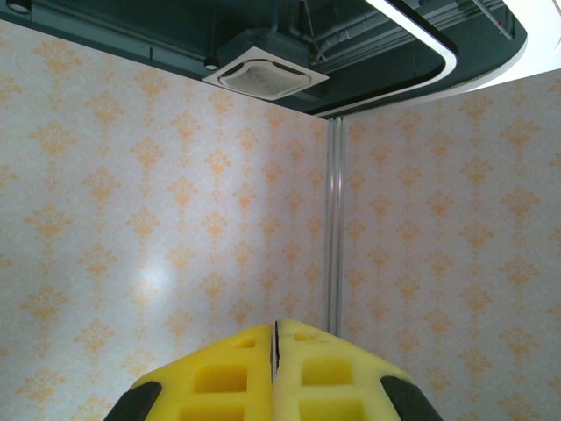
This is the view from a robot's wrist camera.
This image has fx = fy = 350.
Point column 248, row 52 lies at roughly 2.927 meters from the camera.
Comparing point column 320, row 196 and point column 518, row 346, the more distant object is point column 320, row 196.
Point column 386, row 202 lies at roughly 0.813 meters from the camera.
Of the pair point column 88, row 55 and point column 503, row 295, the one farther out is point column 503, row 295.
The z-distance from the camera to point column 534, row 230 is 0.591 meters.
